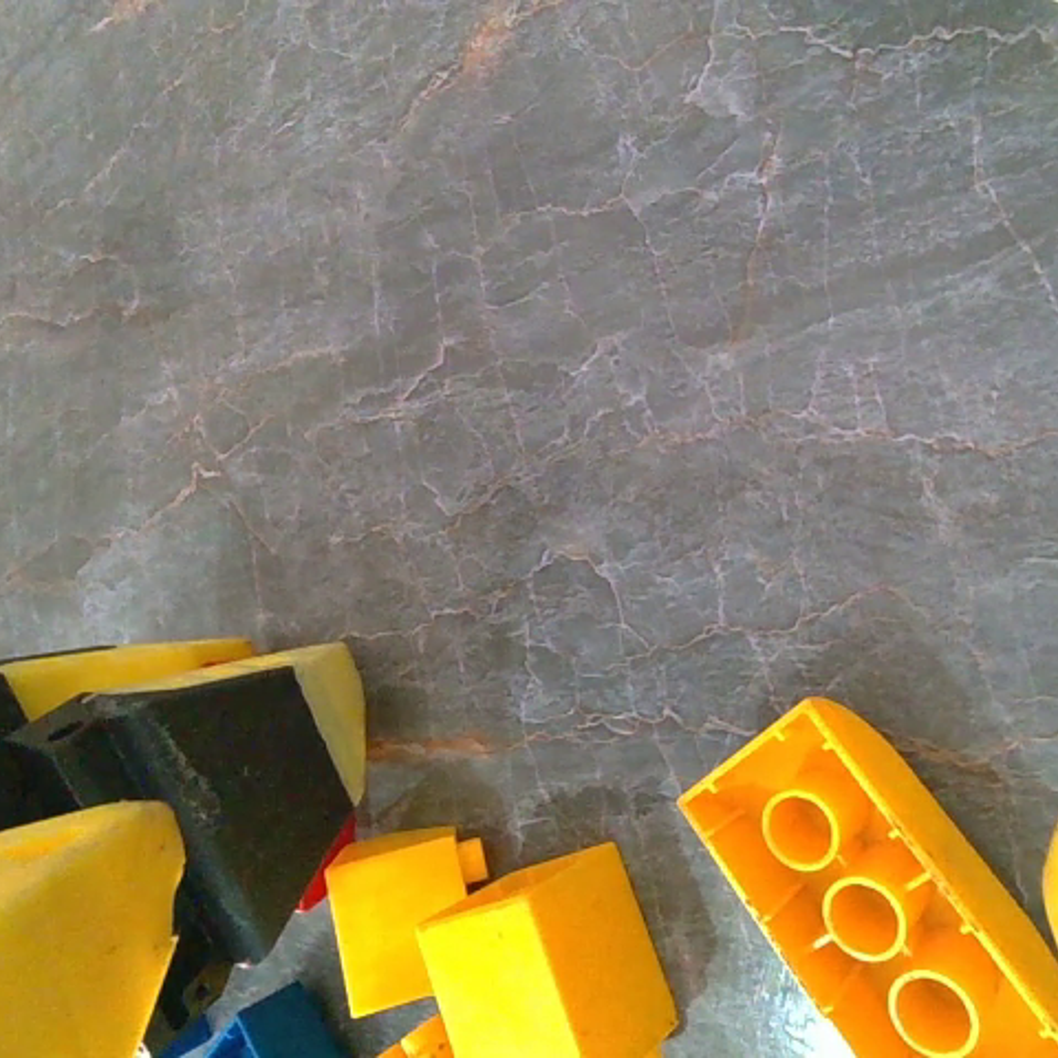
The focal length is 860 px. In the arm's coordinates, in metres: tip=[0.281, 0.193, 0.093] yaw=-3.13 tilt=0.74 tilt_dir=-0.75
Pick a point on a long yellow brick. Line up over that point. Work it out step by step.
Long yellow brick: at (891, 904)
Where the gripper would land: (806, 745)
Gap right in the picture ~ 0.014 m
Gap up in the picture ~ -0.022 m
Picture right, in the arm's axes = (cos(yaw), sin(yaw)) = (cos(-3.13), sin(-3.13)) = (-1.000, -0.012)
Picture up, in the arm's axes = (-sin(yaw), cos(yaw)) = (0.012, -1.000)
Move = gap right * picture right + gap up * picture up = 0.014 * (-1.000, -0.012) + (-0.022) * (0.012, -1.000) = (-0.014, 0.022) m
Target = tip + move = (0.281, 0.193) + (-0.014, 0.022) = (0.267, 0.215) m
Length of the move = sqrt((-0.014)**2 + 0.022**2) = 0.026 m
Lined up to begin with (within 0.02 m)? 0.026 >= 0.02, so no
